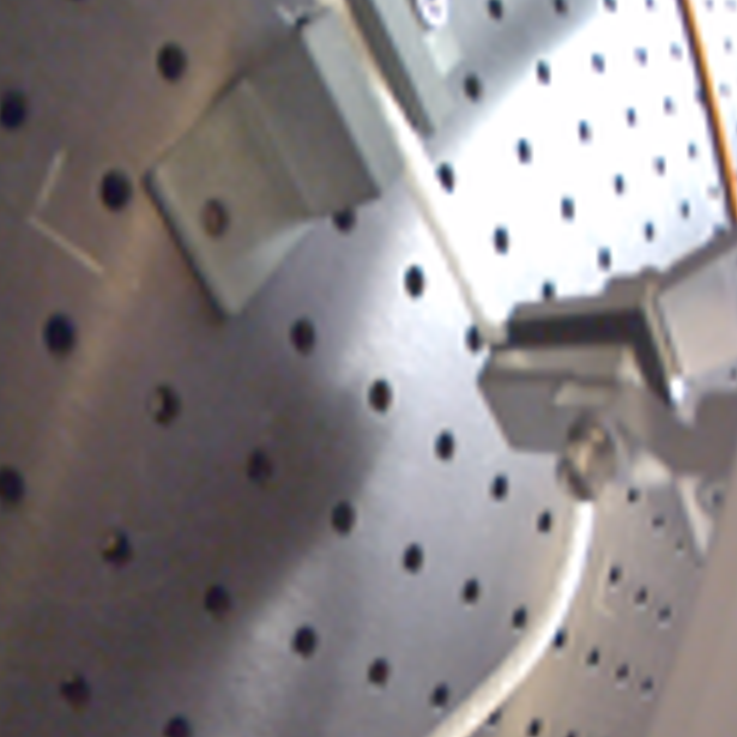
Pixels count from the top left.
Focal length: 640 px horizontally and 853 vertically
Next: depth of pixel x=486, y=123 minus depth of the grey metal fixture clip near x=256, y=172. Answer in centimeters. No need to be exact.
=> 5 cm
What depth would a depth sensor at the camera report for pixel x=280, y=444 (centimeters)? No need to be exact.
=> 14 cm
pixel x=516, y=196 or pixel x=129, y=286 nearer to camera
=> Pixel x=129, y=286
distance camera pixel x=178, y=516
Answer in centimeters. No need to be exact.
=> 13 cm
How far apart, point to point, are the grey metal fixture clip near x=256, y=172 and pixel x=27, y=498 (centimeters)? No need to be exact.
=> 7 cm
